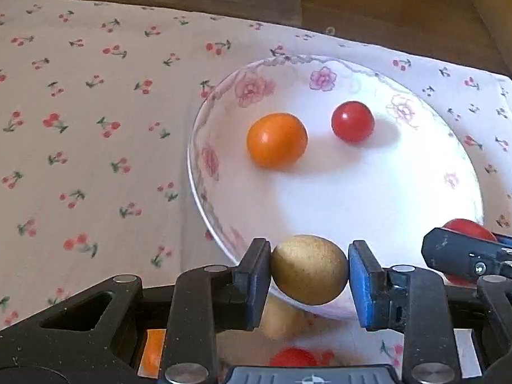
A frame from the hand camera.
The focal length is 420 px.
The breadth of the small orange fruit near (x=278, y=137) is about 0.04 m.
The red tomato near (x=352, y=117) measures 0.03 m across.
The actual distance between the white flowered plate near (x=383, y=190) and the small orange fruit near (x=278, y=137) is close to 0.08 m.
